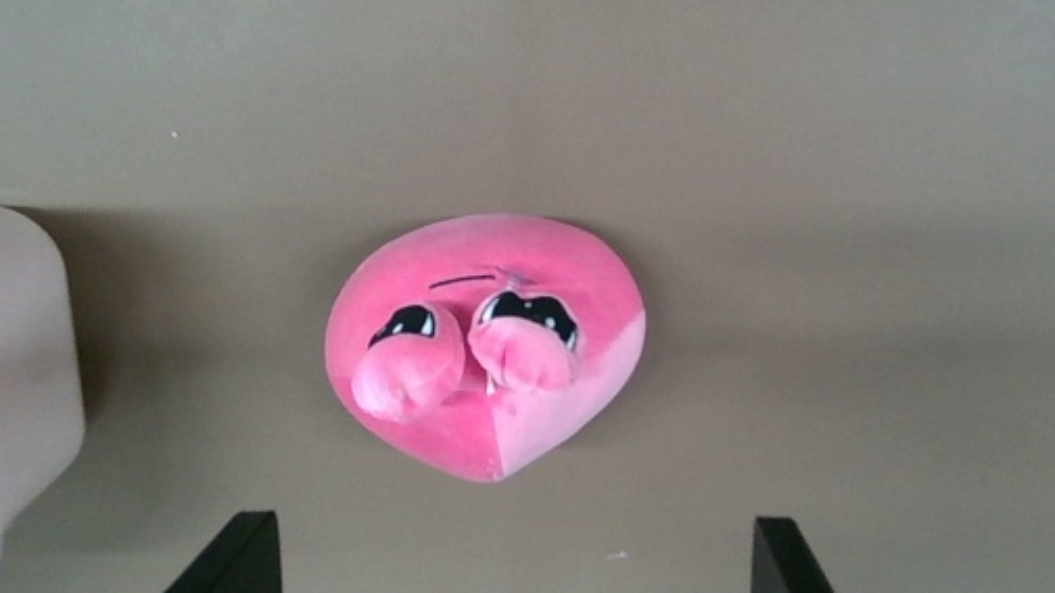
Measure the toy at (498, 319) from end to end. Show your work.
Actual span ≈ 16.4 cm
Edge pixels: (381, 437), (586, 232)
Span in the image = √((586 - 381)² + (437 - 232)²) = 290 px
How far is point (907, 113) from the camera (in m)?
0.52
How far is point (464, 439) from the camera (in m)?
0.41
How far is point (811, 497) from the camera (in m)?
0.58
